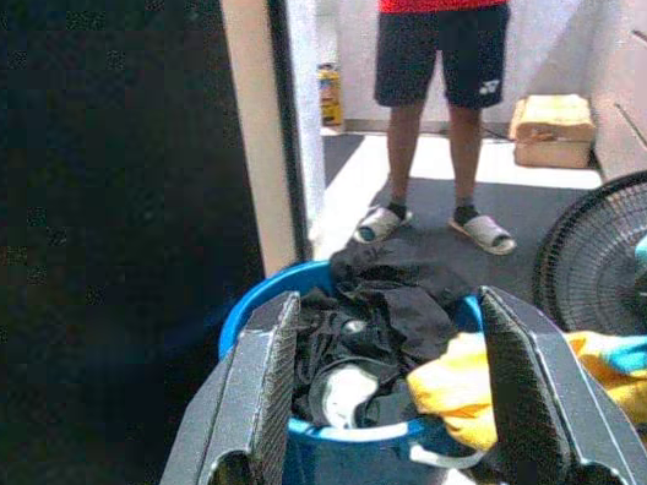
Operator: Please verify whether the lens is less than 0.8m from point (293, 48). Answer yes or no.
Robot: no
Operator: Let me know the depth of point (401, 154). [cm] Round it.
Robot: 168cm
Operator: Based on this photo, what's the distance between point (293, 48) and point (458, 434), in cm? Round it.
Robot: 116cm
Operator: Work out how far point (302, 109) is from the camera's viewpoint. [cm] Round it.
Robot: 145cm
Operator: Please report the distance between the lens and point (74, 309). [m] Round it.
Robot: 0.42m
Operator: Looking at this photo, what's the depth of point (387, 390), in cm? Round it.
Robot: 54cm
